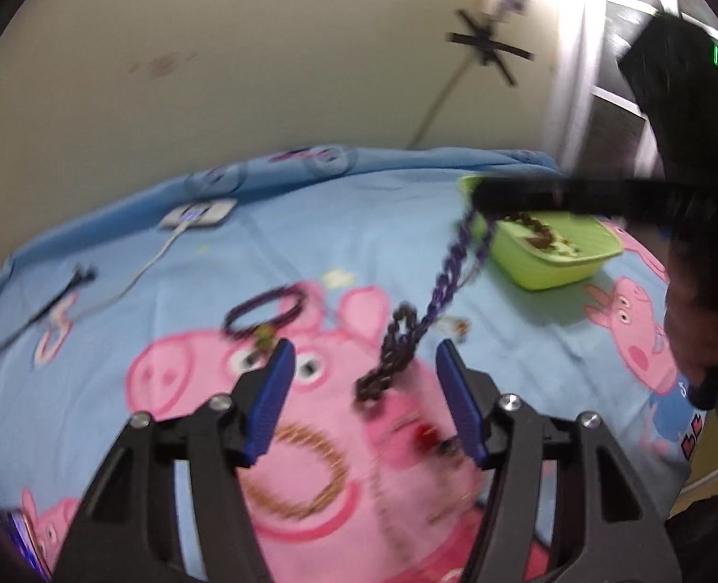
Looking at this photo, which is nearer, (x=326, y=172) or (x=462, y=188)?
(x=462, y=188)

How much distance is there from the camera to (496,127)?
46.7cm

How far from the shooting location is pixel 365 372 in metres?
0.190

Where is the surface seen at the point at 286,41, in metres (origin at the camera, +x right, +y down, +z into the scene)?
(-0.092, -0.307, 0.252)

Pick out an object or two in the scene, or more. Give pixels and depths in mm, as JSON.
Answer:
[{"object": "blue sheet", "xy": [360, 224], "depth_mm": 314}]

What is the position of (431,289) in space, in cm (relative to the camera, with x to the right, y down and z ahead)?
(6.2, -0.2, 24.7)

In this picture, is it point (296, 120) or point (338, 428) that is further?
point (296, 120)

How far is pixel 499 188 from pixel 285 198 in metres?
0.295

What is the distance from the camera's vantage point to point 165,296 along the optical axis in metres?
0.226

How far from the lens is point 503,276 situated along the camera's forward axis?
26.2cm

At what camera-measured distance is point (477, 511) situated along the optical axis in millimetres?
121

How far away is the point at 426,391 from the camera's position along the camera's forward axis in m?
0.180

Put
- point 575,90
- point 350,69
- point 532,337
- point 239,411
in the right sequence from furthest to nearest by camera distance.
point 575,90 > point 350,69 > point 532,337 > point 239,411

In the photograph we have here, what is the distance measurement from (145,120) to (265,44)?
176 millimetres

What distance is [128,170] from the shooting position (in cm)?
26.8

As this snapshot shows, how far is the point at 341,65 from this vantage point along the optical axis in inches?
11.87

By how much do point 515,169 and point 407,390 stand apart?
0.490 meters
